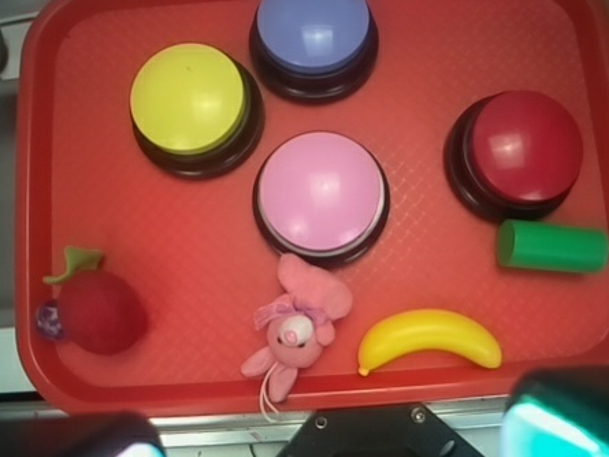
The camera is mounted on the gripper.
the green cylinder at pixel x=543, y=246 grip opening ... 1.2 in
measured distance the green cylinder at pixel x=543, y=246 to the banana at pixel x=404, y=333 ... 4.3 in
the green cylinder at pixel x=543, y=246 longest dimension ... 3.0 in
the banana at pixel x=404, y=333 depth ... 11.5 in
